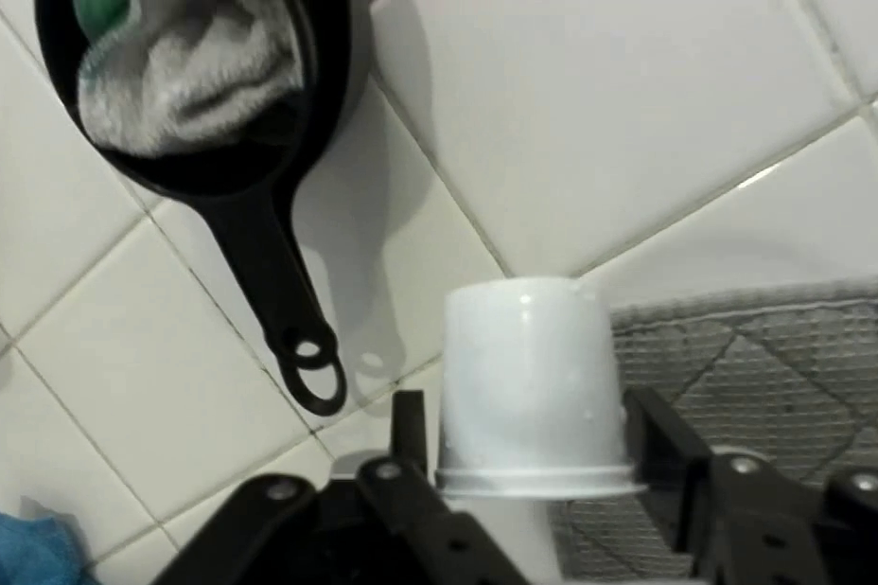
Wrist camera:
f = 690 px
In the camera image, is the coffee pod up or down from the black pot at <237, 180>?
down
The coffee pod doesn't move. Which way, right or left, does the black pot at <237, 180> need to travel in the image to reach it?
right
Please say whether the coffee pod is too wide for gripper fingers that open to 8 cm. Reply YES or NO.
NO
